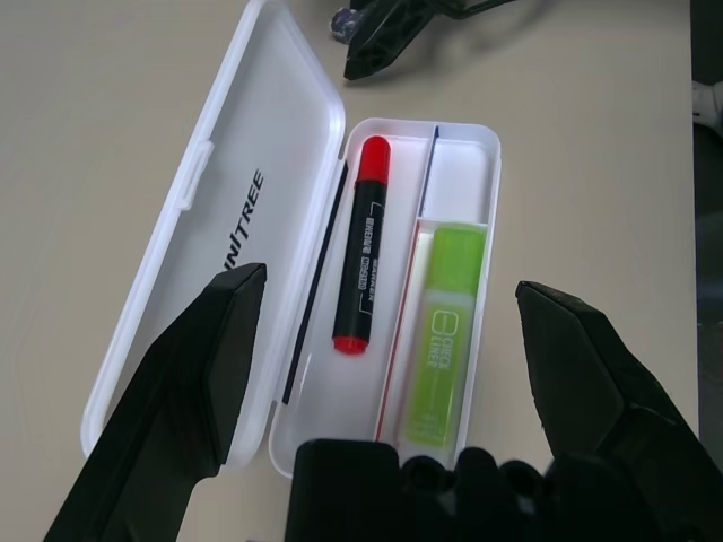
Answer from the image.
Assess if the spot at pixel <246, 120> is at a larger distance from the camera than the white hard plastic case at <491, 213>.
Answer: no
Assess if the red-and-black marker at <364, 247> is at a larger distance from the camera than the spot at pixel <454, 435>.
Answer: yes
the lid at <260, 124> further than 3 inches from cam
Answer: yes
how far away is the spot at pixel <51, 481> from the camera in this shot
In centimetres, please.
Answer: ~22.6 centimetres
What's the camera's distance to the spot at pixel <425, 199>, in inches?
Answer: ~9.7 inches
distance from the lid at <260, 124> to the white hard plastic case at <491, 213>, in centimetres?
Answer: ~12.2 centimetres
